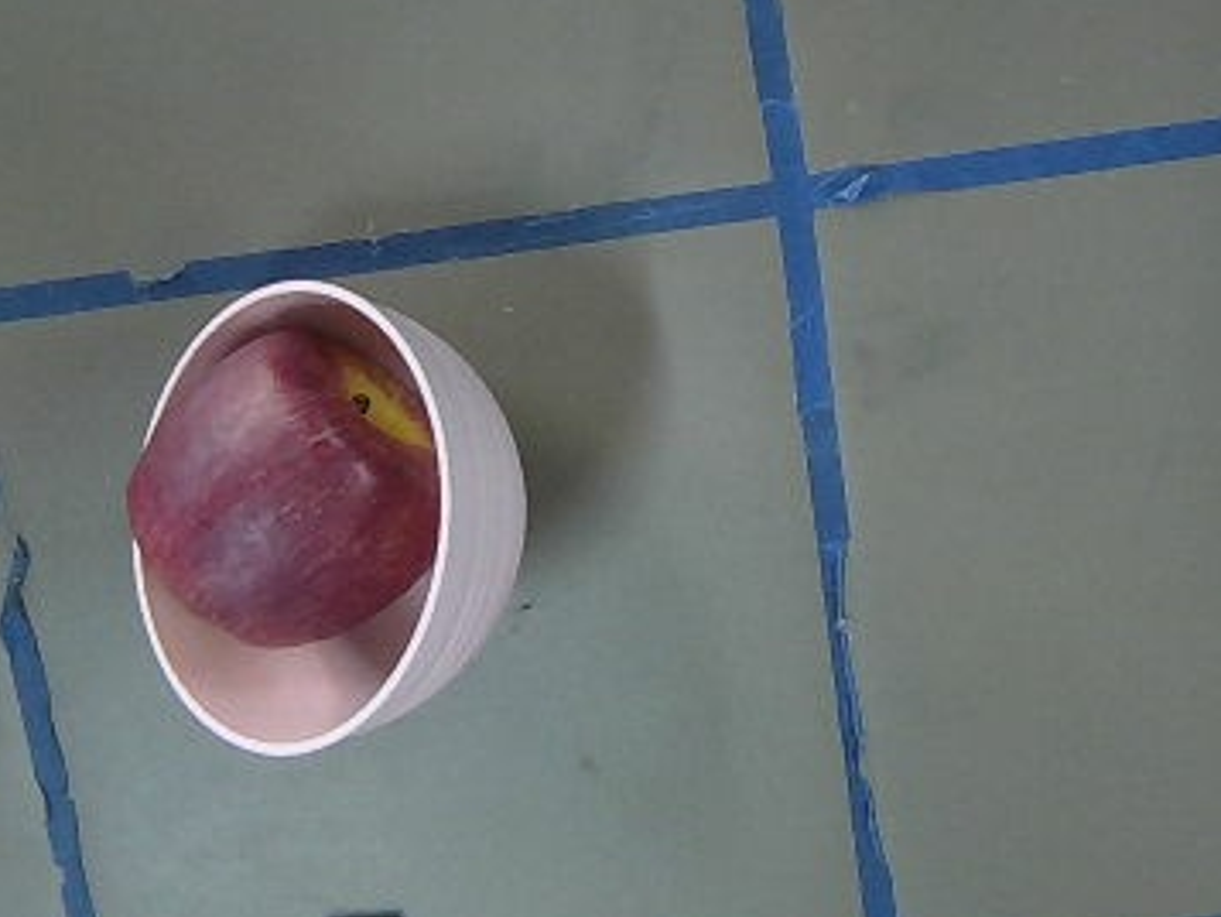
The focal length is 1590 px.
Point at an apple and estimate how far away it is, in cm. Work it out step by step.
Pixel: (285, 487)
Opposite edges: (188, 386), (398, 597)
Size in pixels = √((398 - 188)² + (597 - 386)²) = 298 px
Actual size ≈ 7.5 cm
Distance = focal length · actual size / size in pixels = 1590 · 7.5 / 298 = 40.0 cm
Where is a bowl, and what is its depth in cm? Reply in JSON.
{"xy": [275, 699], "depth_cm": 41.6}
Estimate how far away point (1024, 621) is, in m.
0.462
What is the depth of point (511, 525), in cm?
40.5
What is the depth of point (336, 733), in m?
0.385
